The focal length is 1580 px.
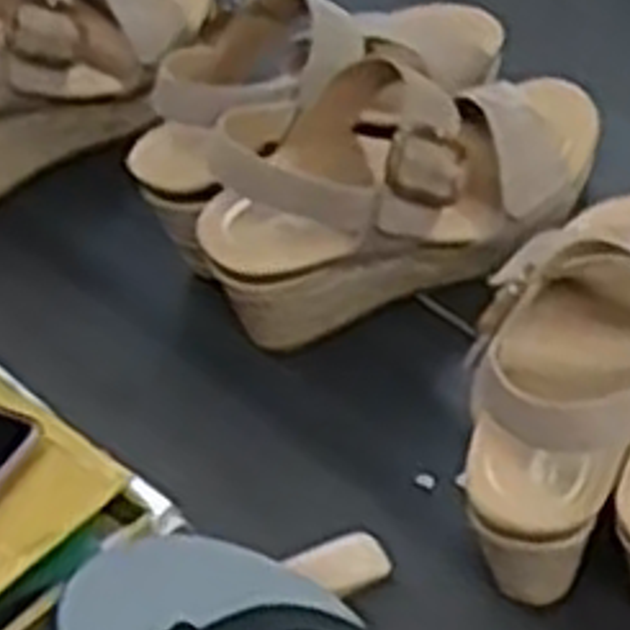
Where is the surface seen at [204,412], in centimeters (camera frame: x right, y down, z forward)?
(-5.3, 4.7, 76.4)

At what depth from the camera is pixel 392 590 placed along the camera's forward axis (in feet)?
2.255

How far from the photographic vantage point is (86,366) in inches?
31.17

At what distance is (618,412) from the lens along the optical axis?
61.2 centimetres

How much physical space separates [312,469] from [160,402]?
3.21 inches

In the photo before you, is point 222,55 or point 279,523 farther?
point 222,55

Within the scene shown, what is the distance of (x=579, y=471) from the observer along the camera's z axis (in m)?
0.641

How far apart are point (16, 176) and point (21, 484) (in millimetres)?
284

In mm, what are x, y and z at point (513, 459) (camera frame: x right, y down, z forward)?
(82, 60, 649)

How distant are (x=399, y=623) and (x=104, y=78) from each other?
37.4cm

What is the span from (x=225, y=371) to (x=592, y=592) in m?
0.216

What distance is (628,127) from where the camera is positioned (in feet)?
2.839

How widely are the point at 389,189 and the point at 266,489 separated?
0.150 m

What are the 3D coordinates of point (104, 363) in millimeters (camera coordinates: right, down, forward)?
(-104, 24, 794)

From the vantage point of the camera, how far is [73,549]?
651mm

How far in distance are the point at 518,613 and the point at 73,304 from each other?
0.298 metres

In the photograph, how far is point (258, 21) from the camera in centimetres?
82.4

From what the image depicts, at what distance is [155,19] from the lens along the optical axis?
3.009ft

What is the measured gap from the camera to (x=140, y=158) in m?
0.787

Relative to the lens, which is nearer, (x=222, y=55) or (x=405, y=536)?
(x=405, y=536)
